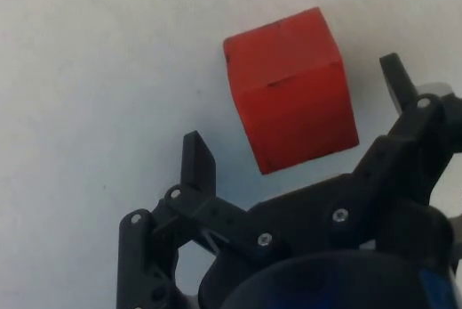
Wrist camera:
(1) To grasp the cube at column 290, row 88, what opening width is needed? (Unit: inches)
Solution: Just about 1.9 in.
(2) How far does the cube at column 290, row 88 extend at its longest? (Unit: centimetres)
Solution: Roughly 6.8 cm at its longest.
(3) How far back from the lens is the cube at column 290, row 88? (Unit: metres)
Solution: It's 0.231 m away.
